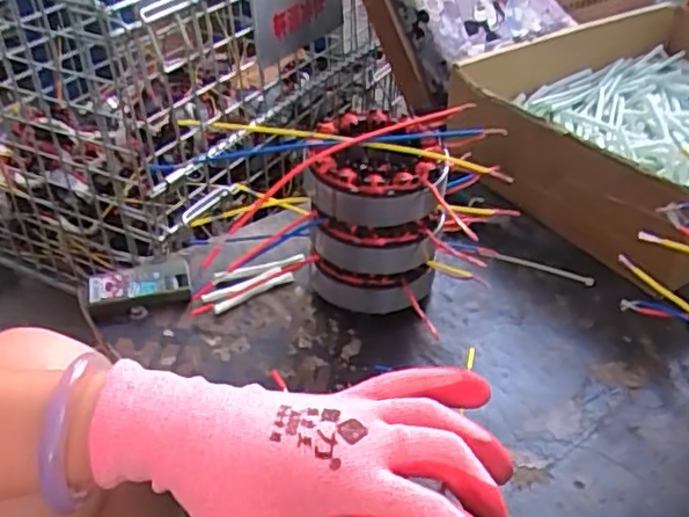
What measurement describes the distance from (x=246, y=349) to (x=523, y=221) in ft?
0.798

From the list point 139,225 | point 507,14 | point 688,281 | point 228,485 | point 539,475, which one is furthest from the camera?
point 507,14

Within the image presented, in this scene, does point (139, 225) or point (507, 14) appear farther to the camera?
point (507, 14)

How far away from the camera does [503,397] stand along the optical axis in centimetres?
41.2

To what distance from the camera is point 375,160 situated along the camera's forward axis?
1.498 ft

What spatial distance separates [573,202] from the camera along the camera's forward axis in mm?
518

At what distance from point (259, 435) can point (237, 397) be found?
0.024 meters

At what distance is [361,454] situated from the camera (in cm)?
28.5

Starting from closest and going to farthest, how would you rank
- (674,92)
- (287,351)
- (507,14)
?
(287,351), (674,92), (507,14)

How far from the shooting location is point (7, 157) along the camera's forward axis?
120.0 cm

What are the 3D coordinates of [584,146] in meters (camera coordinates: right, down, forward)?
(0.170, -0.079, 0.482)

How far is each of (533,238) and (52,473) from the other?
1.230 ft

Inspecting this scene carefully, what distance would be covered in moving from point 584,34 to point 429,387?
0.460 metres

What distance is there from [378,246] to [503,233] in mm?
157

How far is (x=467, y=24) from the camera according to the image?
118.4cm

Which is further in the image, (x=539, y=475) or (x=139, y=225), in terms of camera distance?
(x=139, y=225)

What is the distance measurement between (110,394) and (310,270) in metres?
0.212

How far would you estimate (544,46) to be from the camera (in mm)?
626

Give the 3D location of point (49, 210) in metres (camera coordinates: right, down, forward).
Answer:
(-0.476, -0.077, 1.132)

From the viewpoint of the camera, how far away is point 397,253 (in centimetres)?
42.0

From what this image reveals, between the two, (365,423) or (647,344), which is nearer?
(365,423)

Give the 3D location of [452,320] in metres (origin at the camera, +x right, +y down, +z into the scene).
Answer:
(0.073, 0.042, 0.466)

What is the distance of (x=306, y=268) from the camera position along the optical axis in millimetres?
484
